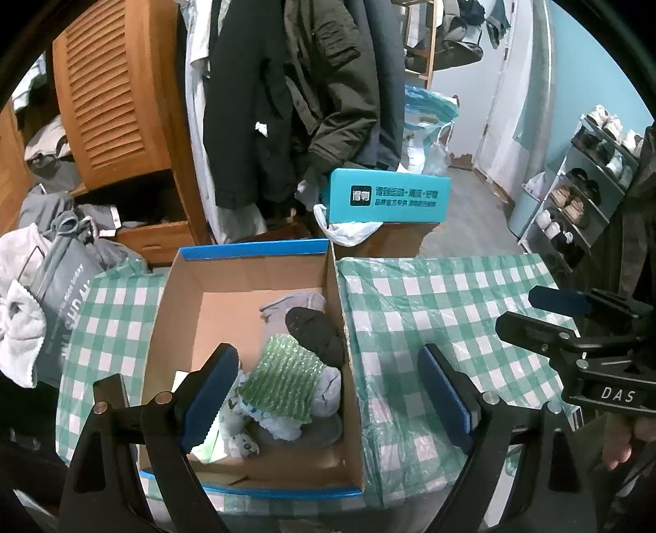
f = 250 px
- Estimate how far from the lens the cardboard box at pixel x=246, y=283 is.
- Estimated at 39 cm.
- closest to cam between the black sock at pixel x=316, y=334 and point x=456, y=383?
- Point x=456, y=383 is the nearer one.
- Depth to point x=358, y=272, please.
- It's roughly 44 cm from the lens.
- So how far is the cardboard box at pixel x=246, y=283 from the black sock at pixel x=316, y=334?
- They're about 17 cm apart.
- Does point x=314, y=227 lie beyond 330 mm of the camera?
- yes
